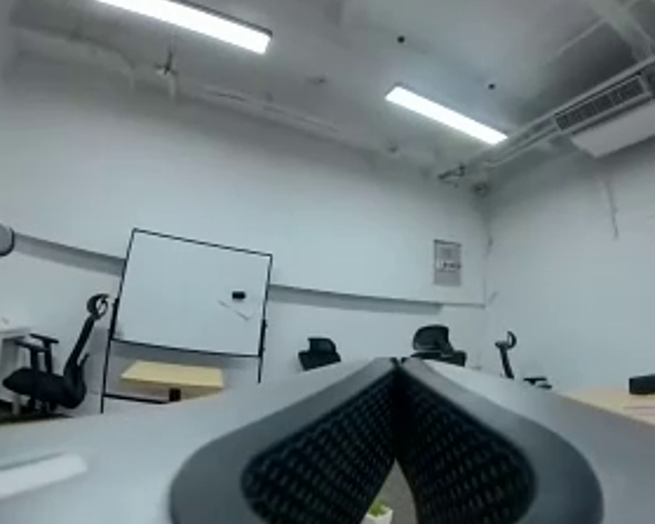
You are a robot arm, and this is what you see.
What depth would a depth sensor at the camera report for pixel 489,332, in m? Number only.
4.31
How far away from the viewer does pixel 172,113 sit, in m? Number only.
3.25
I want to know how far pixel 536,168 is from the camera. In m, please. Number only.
3.76
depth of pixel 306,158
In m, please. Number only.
3.73
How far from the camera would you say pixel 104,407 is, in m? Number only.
2.84
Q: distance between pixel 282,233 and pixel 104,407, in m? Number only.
2.23
